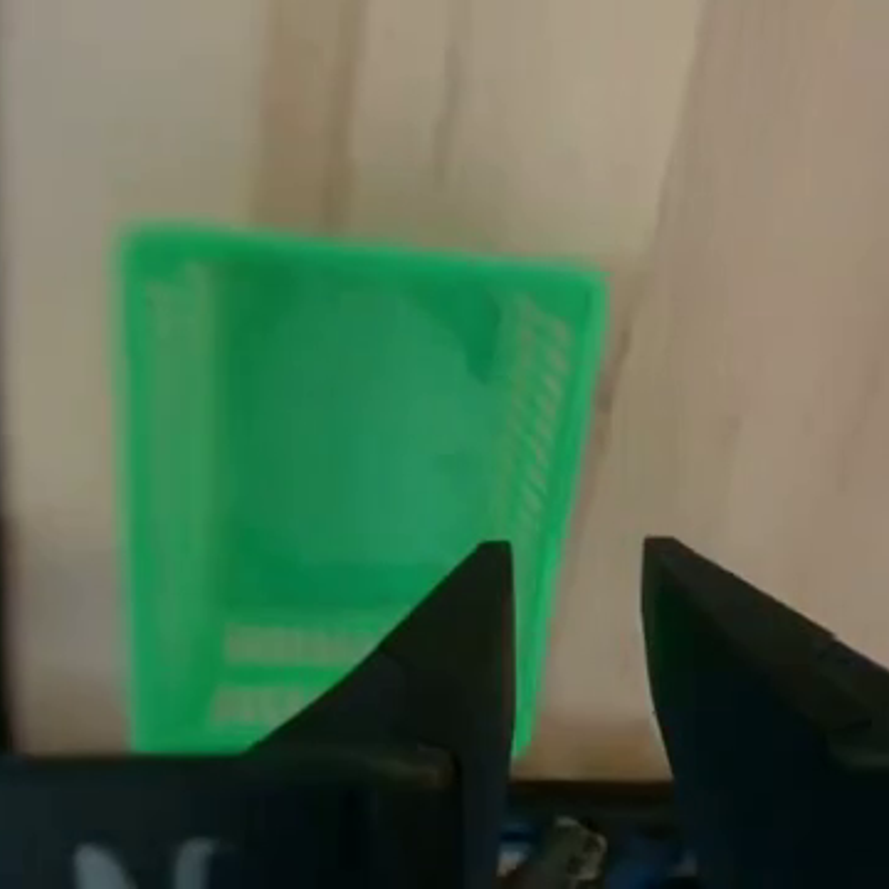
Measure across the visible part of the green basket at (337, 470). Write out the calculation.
Actual size: about 12.2 cm
Edges: (118, 485), (575, 494)
Size in the image = sqrt((575 - 118)^2 + (494 - 485)^2) = 457 px
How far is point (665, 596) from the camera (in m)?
0.091
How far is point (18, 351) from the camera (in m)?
0.239
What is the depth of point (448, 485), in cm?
26.7
